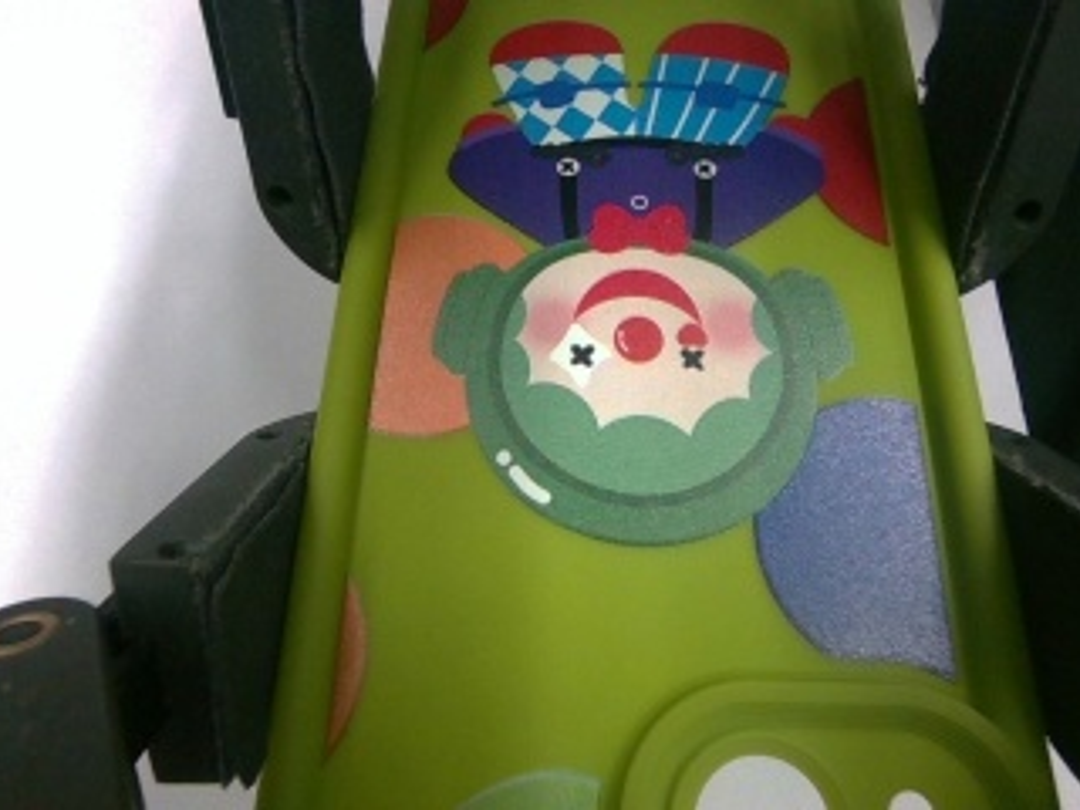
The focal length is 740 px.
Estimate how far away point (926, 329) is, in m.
0.078
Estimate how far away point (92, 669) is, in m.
0.052
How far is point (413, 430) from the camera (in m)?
0.078
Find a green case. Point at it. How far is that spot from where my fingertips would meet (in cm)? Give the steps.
Where the fingertips would meet: at (626, 453), depth ≈ 11.4 cm
Green case: at (656, 599), depth ≈ 7.0 cm
Forward = object depth - fingertip depth = 7.0 - 11.4 = -4.4 cm
Right of the fingertips ≈ -0.1 cm
Down from the fingertips ≈ 1.1 cm
Straight-line distance = √(forward² + right² + down²) = √((-4.4)² + (-0.1)² + 1.1²) = 4.5 cm
